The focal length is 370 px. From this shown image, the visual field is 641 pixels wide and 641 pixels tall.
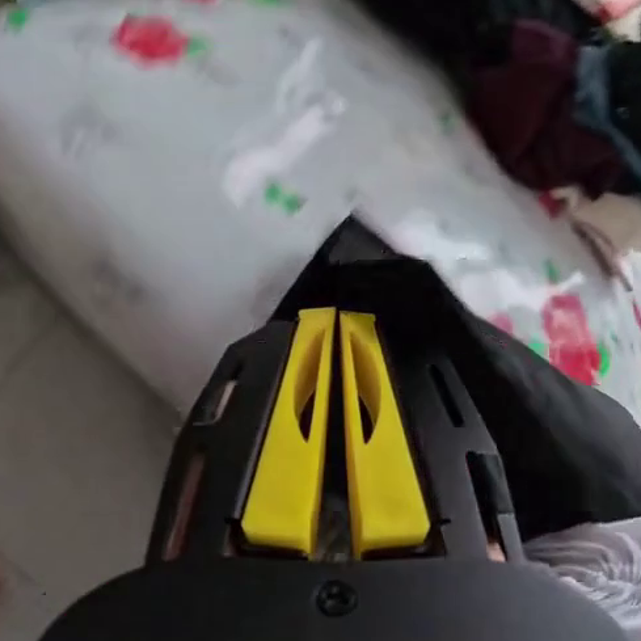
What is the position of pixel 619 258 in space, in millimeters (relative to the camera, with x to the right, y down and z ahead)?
(748, -153, 729)

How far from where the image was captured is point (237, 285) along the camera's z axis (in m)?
0.29

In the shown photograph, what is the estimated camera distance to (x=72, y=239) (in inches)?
10.12

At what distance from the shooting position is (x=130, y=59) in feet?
0.97

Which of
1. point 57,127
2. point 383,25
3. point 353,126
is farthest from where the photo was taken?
point 383,25

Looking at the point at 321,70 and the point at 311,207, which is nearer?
the point at 311,207

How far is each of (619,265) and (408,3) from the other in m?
0.76

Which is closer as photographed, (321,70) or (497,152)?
(321,70)

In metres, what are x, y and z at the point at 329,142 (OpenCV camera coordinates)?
(0.009, -0.206, 0.397)

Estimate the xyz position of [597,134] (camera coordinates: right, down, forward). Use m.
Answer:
(0.550, -0.373, 0.550)

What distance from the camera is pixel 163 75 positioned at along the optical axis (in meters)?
0.31

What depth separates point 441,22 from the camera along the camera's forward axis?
1.664ft

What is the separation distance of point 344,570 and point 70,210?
31.4 cm

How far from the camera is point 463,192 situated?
50.4 centimetres

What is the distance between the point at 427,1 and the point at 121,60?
524 mm

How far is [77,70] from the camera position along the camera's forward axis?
26.3cm

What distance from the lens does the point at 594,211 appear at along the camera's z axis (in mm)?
667

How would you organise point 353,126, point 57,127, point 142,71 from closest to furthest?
1. point 57,127
2. point 142,71
3. point 353,126

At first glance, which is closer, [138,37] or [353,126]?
[138,37]

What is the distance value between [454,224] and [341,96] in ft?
0.75

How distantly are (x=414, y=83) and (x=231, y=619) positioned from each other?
0.69 metres

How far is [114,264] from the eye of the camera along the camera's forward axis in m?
0.26

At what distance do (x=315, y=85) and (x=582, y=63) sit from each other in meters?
0.65
